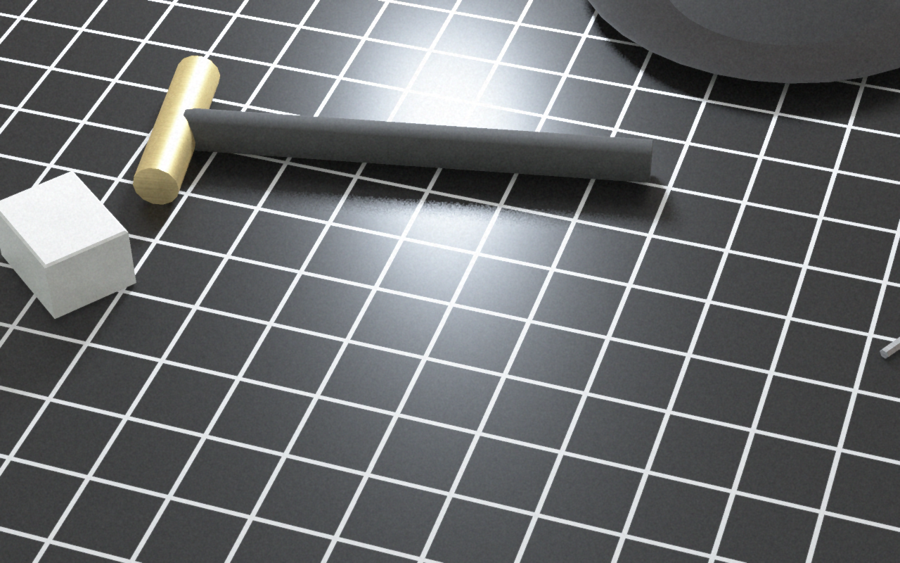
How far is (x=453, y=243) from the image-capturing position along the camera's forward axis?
1.183 m

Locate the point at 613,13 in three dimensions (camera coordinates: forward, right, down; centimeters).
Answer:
(132.4, 10.3, -16.9)

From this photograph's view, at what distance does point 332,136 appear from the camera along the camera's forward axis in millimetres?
1222

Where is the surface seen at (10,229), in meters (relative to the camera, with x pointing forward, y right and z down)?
(1.142, -0.239, -0.028)

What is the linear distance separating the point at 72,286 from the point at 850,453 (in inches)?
16.58

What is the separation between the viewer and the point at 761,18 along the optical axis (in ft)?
4.379

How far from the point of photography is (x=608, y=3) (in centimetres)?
133.2

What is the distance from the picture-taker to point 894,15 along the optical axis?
4.362ft

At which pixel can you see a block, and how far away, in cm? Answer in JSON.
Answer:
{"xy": [65, 244], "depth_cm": 112.8}

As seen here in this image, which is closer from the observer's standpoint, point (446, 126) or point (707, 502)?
point (707, 502)

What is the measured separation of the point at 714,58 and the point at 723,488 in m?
0.346

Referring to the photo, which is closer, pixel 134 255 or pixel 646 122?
pixel 134 255

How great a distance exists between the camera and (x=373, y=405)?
1088mm

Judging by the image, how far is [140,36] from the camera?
1.340 m

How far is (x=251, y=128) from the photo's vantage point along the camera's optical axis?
1.228 meters

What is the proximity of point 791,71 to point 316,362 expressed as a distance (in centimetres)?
36.4

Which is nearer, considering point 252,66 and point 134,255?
point 134,255

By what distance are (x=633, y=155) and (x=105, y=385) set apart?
328 mm
